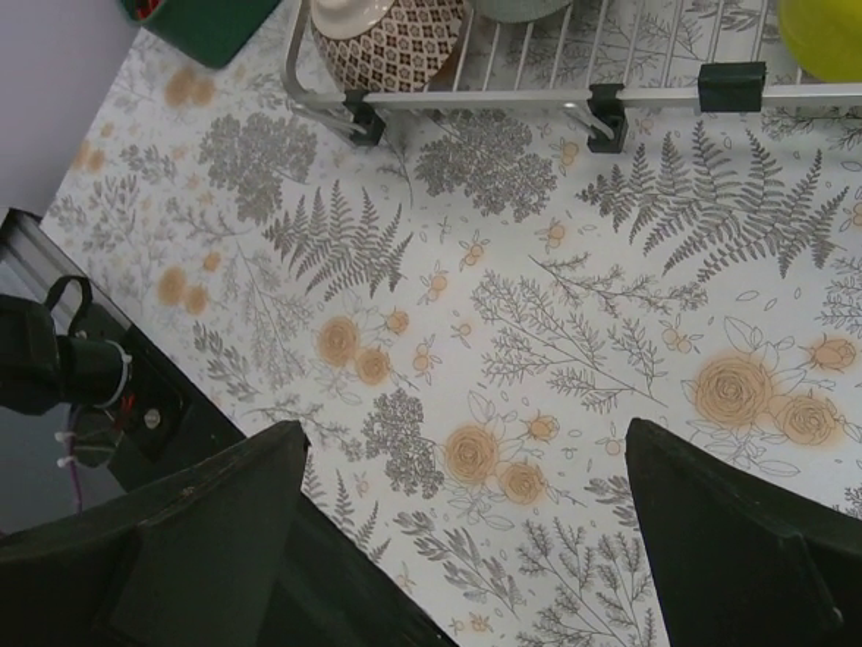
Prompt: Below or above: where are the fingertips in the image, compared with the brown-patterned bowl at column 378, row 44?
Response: below

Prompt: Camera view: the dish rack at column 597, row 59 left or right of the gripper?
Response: right

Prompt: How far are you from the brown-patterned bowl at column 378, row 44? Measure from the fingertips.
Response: 32.7 cm

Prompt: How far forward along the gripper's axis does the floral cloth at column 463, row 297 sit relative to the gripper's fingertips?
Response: 22.2 cm

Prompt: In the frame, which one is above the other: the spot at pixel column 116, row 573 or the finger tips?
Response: the finger tips

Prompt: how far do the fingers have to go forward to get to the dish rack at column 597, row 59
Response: 33.9 cm

